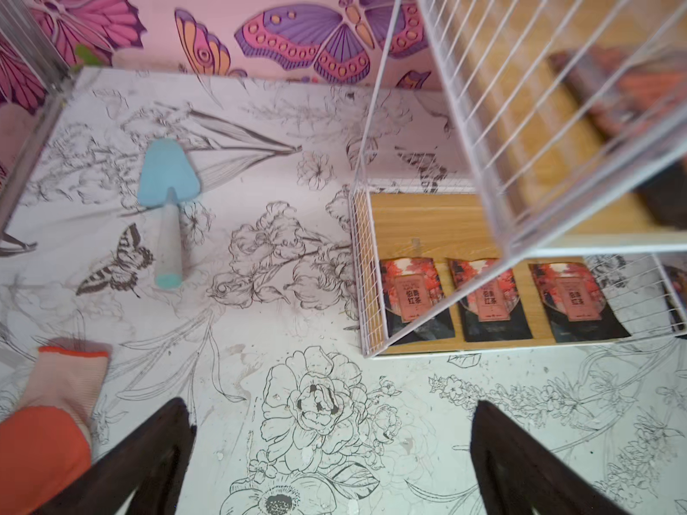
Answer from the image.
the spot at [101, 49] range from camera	42.7 centimeters
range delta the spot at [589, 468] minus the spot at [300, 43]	-13.0 centimeters
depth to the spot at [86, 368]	26.7 centimeters
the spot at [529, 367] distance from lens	33.6 centimeters
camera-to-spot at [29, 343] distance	27.7 centimeters
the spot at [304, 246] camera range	35.7 centimeters
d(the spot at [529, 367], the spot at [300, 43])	51.2 centimeters
